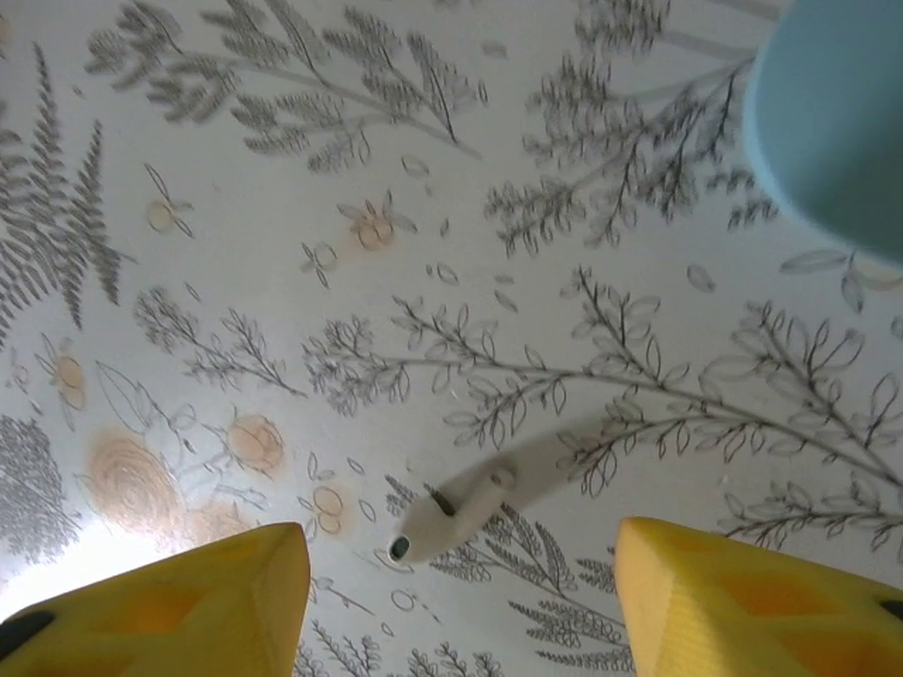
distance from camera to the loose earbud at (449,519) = 13 centimeters
